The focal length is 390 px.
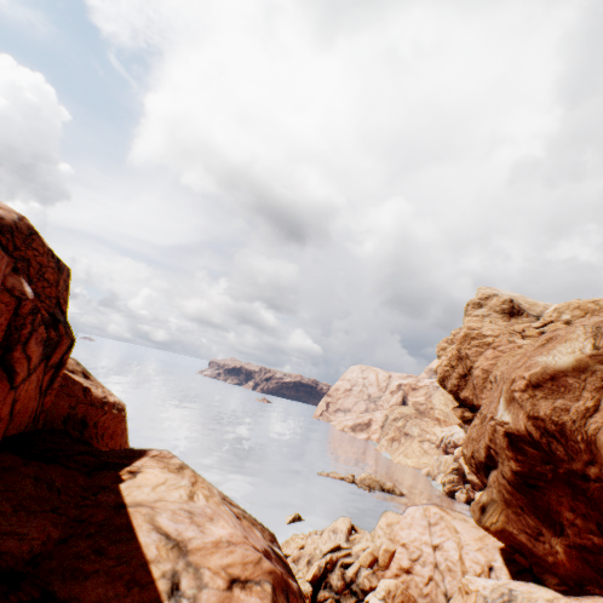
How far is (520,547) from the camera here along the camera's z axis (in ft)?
78.3

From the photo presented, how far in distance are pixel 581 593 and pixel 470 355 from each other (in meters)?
42.6

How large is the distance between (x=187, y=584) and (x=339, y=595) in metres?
30.8

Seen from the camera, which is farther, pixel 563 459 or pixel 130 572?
pixel 563 459

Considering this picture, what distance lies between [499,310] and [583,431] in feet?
185

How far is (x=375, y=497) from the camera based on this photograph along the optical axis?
70.7 metres

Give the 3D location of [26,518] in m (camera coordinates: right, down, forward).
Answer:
(-6.10, 4.83, 7.96)

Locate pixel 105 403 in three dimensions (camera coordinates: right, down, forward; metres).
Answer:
(-11.26, 5.95, 21.29)

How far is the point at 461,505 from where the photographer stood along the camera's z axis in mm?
79157

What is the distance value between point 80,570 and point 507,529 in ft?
83.4

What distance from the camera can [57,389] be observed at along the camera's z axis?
57.3ft

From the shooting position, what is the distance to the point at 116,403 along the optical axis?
22320 mm

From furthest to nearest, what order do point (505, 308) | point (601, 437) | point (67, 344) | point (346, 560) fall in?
point (505, 308) > point (346, 560) > point (601, 437) > point (67, 344)

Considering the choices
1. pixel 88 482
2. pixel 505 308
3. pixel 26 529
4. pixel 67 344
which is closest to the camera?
pixel 26 529

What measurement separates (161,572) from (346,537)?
34861mm

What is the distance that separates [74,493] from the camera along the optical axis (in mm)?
9764

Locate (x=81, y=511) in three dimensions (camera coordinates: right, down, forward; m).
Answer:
(-5.51, 5.29, 9.09)

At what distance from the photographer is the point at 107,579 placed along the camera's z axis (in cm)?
754

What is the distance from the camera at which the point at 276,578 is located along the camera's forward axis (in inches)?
368

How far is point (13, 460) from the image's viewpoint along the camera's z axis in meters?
10.1

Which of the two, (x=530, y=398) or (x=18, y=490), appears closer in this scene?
(x=18, y=490)

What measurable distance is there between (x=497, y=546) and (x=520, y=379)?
1636 cm
